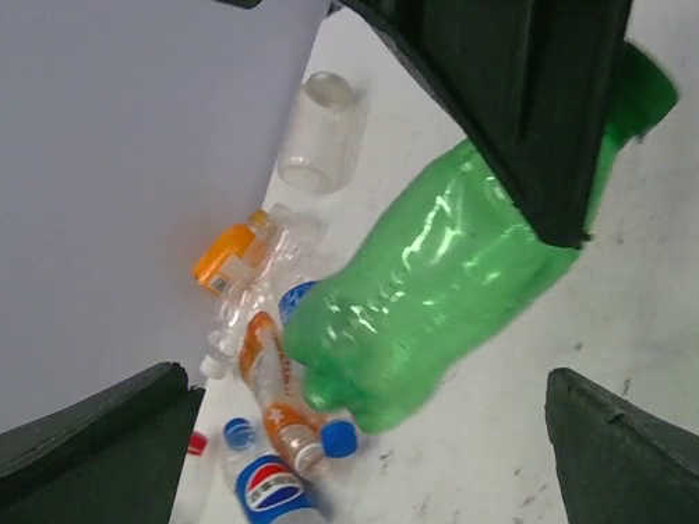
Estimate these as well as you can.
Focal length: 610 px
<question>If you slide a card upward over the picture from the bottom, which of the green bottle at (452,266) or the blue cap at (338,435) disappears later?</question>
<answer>the green bottle</answer>
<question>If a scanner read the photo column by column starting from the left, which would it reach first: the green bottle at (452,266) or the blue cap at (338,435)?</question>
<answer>the blue cap</answer>
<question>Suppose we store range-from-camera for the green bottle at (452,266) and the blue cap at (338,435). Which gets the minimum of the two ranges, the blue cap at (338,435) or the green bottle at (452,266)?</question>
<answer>the green bottle</answer>
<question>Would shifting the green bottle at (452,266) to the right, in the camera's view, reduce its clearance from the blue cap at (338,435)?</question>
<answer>no</answer>
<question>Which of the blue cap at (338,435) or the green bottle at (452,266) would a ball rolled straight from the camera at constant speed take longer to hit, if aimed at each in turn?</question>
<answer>the blue cap</answer>
